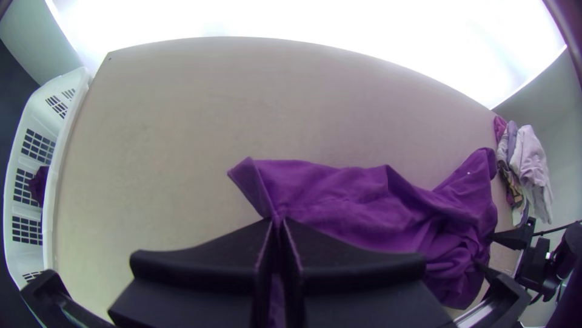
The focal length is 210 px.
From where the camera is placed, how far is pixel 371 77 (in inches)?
12.76

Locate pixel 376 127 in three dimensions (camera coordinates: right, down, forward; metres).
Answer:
(0.156, -0.063, 0.295)

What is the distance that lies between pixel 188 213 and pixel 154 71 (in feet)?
0.80

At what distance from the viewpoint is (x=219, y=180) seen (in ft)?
0.81

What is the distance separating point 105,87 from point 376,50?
545mm

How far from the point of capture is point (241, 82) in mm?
290

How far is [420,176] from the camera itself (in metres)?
0.28

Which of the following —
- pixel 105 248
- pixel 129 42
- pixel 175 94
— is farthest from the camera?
pixel 129 42

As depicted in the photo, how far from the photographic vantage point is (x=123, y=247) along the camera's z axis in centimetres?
20.8

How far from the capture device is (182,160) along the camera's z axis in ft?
0.82

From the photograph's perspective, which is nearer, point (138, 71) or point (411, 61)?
point (138, 71)

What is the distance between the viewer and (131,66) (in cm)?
28.5

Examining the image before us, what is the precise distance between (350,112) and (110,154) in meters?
0.37

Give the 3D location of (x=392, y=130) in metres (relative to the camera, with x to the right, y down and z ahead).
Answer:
(0.187, -0.059, 0.297)

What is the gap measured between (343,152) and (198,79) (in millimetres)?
241

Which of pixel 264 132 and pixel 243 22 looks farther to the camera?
pixel 243 22

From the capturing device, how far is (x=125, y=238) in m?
0.21

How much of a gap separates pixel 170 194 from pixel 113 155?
0.12 metres

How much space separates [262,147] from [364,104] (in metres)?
0.18

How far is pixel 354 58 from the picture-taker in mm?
333

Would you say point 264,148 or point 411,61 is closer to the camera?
point 264,148

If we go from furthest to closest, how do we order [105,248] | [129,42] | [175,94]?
[129,42]
[175,94]
[105,248]

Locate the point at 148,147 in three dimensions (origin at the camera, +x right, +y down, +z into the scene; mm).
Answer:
(-176, -28, 249)
